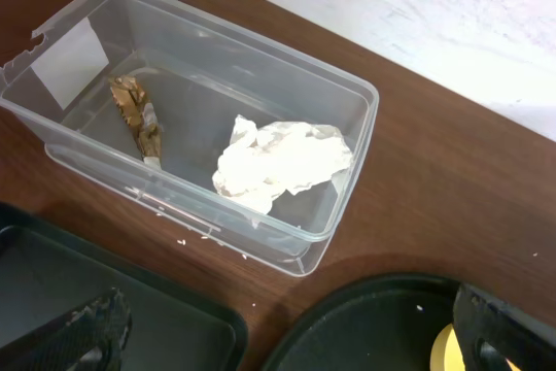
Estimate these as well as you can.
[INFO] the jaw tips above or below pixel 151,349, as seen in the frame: above
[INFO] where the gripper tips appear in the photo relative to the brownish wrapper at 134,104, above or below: below
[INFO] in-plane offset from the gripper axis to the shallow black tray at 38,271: 23.9 centimeters left / 13.5 centimeters down
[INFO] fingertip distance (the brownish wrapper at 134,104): 36.7 centimeters
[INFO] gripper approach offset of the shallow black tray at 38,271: 17.1 centimeters
